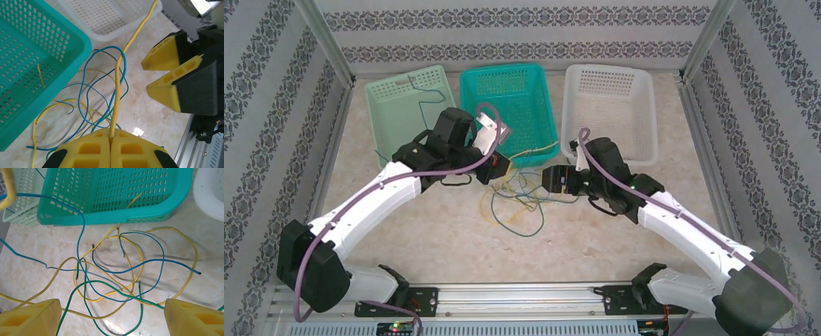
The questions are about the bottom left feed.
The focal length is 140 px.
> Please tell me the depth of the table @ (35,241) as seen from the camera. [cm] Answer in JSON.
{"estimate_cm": 44.7}
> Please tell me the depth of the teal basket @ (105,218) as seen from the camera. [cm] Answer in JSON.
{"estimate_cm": 17.6}
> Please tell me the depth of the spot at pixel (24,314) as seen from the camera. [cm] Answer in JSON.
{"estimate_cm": 7.1}
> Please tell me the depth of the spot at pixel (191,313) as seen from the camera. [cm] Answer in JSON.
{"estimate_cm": 6.9}
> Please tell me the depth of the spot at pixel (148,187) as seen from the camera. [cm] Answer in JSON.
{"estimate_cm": 26.7}
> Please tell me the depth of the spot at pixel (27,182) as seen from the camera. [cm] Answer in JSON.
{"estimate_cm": 48.9}
